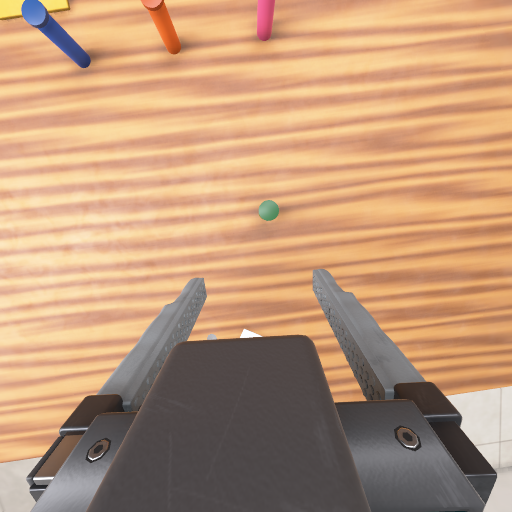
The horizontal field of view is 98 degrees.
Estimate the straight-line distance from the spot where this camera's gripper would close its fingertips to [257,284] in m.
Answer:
0.290

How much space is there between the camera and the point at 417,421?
49 millimetres

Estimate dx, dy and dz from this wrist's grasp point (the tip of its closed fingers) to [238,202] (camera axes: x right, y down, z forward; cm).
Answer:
(-3.6, -12.5, 26.2)

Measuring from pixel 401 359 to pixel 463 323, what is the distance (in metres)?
0.573

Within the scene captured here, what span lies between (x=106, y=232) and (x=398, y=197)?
0.576 m

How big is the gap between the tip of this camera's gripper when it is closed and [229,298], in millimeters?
303

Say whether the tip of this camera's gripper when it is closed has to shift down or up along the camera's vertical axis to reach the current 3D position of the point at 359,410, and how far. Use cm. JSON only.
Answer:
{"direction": "down", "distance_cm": 1.6}

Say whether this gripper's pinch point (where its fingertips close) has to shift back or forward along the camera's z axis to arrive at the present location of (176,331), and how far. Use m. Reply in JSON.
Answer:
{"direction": "back", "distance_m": 0.056}

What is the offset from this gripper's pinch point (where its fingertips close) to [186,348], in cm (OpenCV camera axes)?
(-1.6, -0.1, -12.1)

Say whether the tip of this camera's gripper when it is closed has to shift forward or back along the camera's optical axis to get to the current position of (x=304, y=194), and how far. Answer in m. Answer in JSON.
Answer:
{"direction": "forward", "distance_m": 0.262}

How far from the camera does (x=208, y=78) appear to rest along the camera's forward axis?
0.396m

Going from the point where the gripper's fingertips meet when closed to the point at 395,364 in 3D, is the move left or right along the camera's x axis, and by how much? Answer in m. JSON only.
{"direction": "right", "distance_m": 0.046}

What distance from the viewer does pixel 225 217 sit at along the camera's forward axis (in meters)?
0.433

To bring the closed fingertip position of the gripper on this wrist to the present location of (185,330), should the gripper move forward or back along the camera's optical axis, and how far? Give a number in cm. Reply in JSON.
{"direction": "back", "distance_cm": 4.6}

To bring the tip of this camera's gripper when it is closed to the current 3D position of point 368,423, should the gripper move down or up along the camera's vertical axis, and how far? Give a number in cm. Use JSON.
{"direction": "down", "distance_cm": 1.7}

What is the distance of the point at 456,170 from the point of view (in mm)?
429

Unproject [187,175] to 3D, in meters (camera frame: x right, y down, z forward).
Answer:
(-0.130, -0.153, 0.420)

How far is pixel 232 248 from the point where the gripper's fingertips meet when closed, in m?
0.281

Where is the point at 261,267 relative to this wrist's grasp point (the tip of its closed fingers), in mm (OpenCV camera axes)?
(9, 3, 282)

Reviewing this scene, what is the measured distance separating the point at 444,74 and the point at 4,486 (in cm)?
302.3
